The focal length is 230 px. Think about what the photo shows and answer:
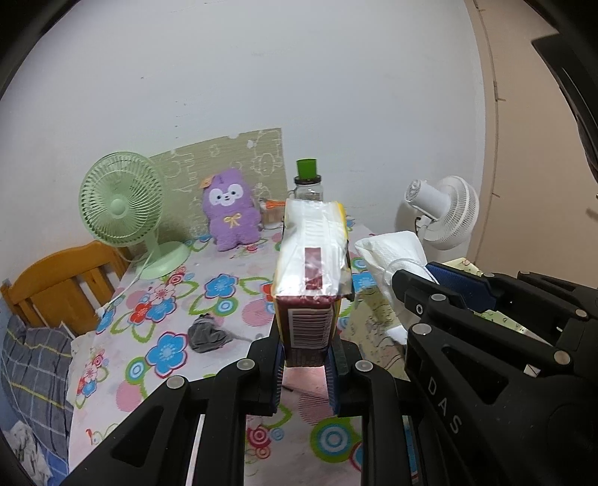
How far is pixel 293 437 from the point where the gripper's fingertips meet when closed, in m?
0.179

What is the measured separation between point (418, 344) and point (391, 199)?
0.880m

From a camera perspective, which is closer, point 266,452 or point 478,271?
point 266,452

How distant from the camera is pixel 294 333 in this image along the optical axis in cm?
7.7

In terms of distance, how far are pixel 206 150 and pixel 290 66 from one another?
0.360 m

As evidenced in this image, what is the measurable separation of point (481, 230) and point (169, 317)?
1.435m

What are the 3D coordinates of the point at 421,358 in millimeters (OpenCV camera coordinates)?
(38, 31, 62)

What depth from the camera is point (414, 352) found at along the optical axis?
6.7cm

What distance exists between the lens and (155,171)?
1.262 ft

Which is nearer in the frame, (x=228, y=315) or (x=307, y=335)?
(x=307, y=335)

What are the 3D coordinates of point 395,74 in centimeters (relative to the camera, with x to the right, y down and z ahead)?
(34.0, -67.9, 57.8)

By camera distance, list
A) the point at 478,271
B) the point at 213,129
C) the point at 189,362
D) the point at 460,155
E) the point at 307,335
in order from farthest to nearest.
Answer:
the point at 460,155 → the point at 213,129 → the point at 189,362 → the point at 478,271 → the point at 307,335

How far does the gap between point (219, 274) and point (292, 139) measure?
17.66 inches

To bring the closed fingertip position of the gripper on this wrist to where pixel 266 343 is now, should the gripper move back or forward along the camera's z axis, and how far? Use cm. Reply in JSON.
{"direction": "back", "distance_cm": 4.0}

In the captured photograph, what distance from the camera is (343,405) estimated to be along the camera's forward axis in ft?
0.218

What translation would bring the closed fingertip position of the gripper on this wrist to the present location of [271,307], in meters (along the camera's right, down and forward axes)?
(-0.051, 0.044, 0.261)

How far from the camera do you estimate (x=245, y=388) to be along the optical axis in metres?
0.069

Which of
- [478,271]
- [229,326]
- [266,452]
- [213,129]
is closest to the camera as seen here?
[266,452]

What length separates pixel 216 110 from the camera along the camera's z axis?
1.684ft

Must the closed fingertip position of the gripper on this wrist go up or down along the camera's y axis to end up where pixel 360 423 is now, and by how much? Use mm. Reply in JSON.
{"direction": "down", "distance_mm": 151}

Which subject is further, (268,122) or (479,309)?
(268,122)

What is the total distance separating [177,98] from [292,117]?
0.347m

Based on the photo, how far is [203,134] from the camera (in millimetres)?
536

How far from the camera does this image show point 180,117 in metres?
0.486

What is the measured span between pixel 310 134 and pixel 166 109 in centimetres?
44.2

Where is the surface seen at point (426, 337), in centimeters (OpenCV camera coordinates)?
(4.2, 2.6, 6.7)

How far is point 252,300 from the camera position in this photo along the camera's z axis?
411 millimetres
